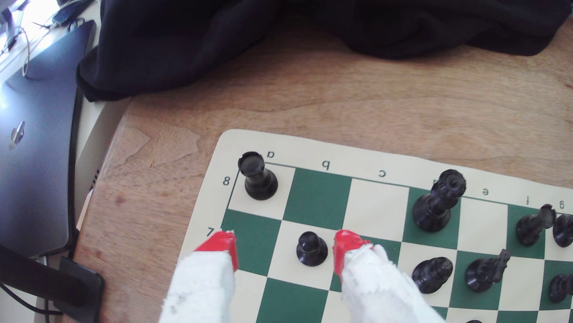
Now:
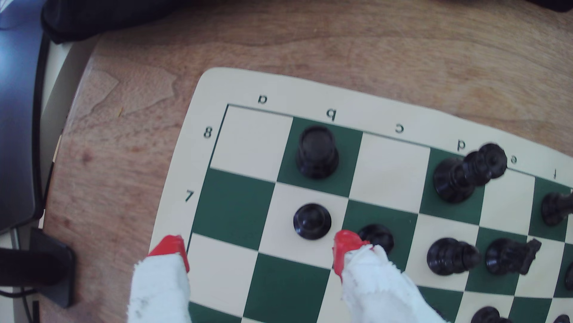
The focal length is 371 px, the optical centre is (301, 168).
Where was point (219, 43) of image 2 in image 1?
[234, 110]
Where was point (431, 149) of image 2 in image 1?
[410, 188]
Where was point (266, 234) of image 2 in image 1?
[274, 262]
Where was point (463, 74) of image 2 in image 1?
[437, 125]
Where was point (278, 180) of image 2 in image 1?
[284, 218]
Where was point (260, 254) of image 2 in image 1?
[268, 279]
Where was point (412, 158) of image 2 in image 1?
[393, 197]
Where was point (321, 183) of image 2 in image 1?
[319, 220]
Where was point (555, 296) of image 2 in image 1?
[541, 309]
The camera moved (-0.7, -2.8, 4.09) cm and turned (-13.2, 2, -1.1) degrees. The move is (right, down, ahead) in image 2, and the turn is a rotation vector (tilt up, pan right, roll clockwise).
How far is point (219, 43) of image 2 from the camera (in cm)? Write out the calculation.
Same point in image 1: (234, 110)
Lens distortion: too large to triangulate
Estimated depth ≈ 20.7 cm
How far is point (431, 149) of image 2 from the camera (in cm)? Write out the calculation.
Same point in image 1: (410, 188)
Lens distortion: too large to triangulate
Estimated depth ≈ 18.6 cm
